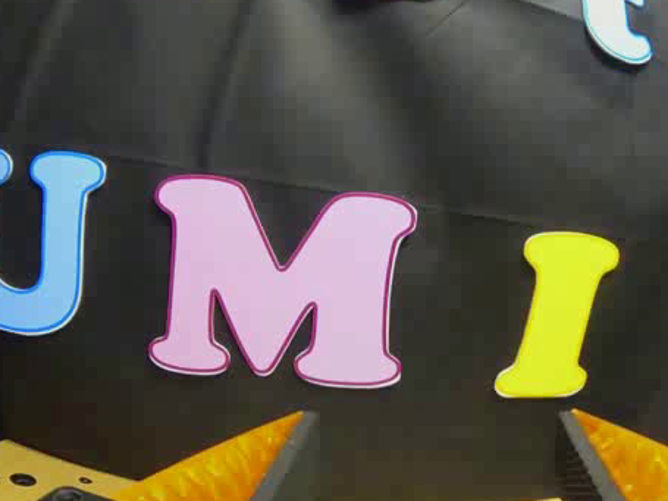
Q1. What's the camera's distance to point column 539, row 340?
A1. approximately 68.5 cm

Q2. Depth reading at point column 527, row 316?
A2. approximately 69.4 cm

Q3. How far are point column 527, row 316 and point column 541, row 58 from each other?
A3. approximately 51.2 cm

